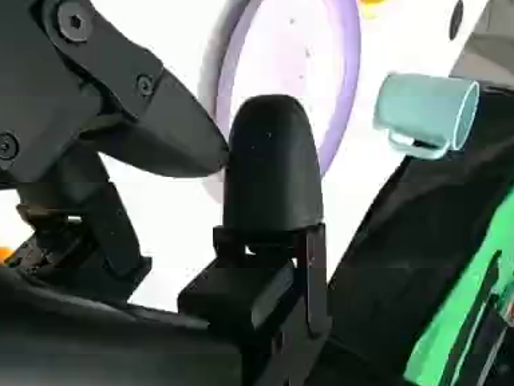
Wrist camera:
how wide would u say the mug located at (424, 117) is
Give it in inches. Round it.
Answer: From the image, the width of the mug located at (424, 117) is estimated at 5 in.
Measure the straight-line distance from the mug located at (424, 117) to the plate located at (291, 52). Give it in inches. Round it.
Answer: The real-world distance between the mug located at (424, 117) and the plate located at (291, 52) is approximately 9 in.
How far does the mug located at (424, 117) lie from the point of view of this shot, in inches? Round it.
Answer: From where the picture was taken, the mug located at (424, 117) is about 22 in away.
